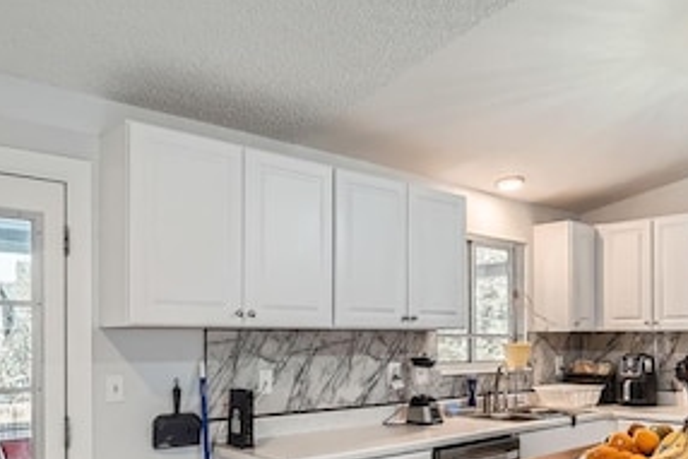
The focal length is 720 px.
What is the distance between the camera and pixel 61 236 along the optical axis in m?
2.88

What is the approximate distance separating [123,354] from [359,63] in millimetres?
1475

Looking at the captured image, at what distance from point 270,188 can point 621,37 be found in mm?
1557

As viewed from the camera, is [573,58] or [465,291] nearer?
[573,58]

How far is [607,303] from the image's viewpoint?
4.52 metres

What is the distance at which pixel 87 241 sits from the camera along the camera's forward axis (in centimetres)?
293

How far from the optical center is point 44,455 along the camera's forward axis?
9.02 feet

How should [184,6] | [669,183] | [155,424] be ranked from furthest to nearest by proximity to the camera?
[669,183] → [155,424] → [184,6]

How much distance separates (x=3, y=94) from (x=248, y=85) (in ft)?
2.78

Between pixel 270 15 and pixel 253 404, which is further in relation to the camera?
pixel 253 404

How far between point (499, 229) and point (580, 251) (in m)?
0.57

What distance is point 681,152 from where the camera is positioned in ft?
13.4

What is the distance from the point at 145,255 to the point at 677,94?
2520mm

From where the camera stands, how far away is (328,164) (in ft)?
11.7

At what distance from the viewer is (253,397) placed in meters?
3.25

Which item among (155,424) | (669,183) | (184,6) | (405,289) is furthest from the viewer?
(669,183)

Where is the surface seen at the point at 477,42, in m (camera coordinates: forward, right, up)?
(2.82, 0.53, 0.71)

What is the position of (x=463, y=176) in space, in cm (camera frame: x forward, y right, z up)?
(421, 71, 30)

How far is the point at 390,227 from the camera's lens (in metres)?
3.53

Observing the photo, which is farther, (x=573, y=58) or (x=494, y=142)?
(x=494, y=142)

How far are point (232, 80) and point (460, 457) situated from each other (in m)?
1.89

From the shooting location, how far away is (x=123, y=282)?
9.14 ft

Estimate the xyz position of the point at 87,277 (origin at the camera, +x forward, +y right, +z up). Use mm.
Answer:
(2909, -954, -202)
